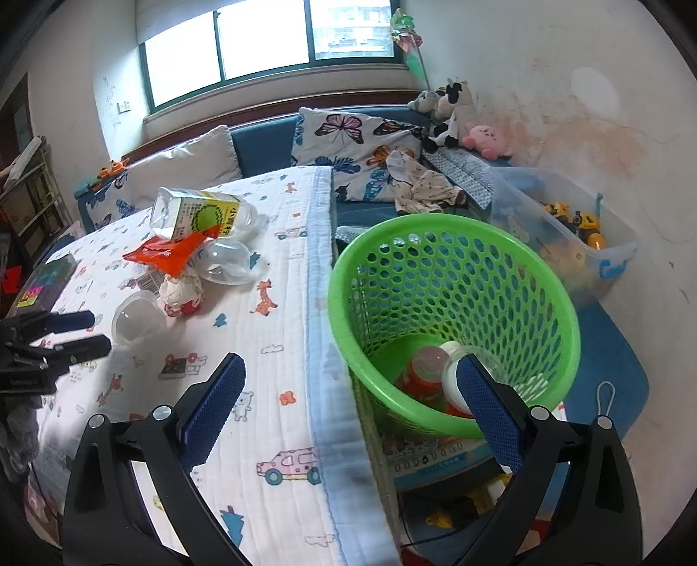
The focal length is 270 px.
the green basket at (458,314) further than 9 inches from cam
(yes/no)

Yes

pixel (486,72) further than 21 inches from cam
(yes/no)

Yes

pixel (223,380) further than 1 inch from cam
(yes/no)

Yes

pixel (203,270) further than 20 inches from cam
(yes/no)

No

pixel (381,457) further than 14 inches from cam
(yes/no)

No

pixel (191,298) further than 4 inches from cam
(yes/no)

Yes

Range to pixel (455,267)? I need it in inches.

Roughly 14.5 inches

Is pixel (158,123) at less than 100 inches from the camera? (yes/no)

Yes

